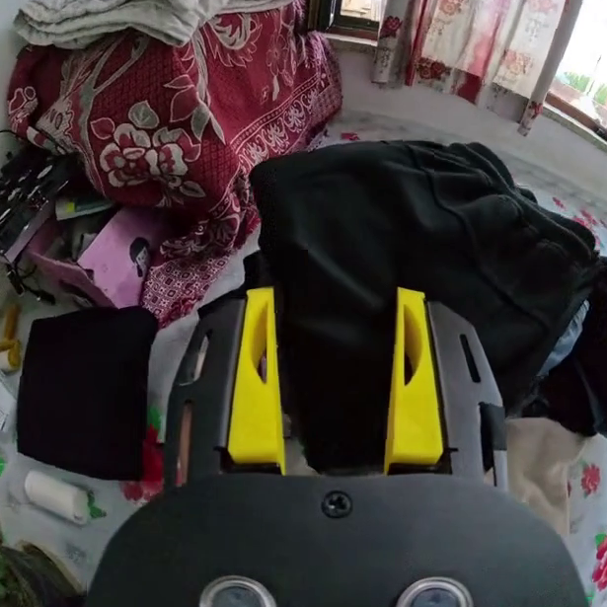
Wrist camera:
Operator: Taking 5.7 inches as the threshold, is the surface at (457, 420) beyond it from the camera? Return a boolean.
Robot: False
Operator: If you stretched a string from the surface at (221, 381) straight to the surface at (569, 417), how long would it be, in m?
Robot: 0.478
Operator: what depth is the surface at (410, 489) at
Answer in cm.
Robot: 4.8
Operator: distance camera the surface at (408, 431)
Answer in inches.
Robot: 2.6
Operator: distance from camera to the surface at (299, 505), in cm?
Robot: 4.8
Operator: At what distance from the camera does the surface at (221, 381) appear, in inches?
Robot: 3.2
